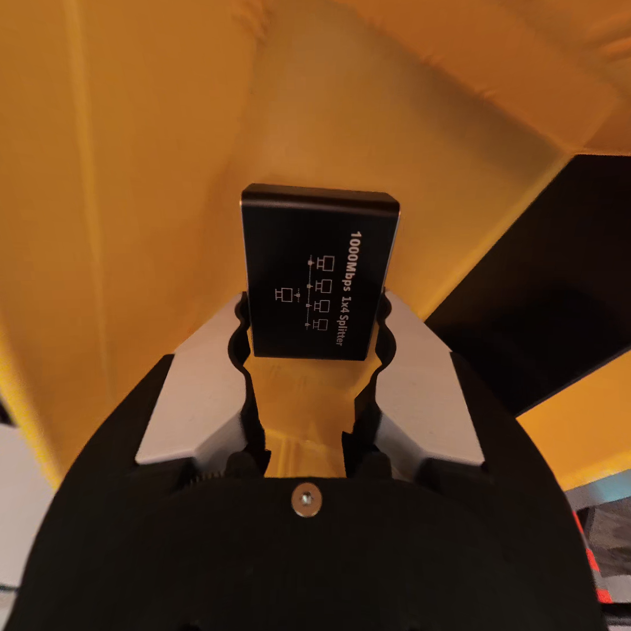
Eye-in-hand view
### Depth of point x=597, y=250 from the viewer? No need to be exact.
8 cm.

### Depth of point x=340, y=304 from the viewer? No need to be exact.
13 cm.

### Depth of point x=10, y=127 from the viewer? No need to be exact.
4 cm.

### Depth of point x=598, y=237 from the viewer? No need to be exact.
9 cm.

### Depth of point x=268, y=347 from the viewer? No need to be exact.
14 cm.

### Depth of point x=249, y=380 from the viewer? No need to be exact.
8 cm.

